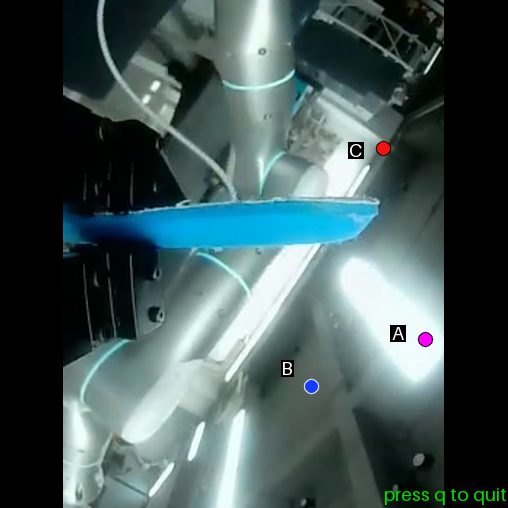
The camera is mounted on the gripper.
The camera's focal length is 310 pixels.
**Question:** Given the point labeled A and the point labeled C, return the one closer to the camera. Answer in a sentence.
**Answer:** The closer one is the point labeled A.

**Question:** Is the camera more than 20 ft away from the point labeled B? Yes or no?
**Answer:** no

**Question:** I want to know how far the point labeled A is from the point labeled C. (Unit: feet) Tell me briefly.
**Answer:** 16 ft or so.

